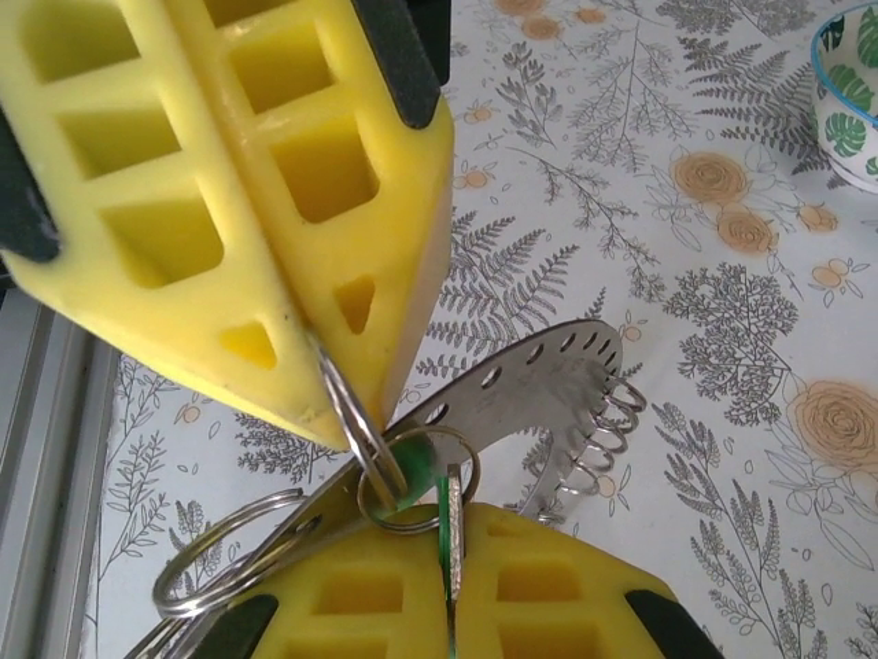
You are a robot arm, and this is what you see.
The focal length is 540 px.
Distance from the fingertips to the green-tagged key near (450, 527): 0.9 inches.
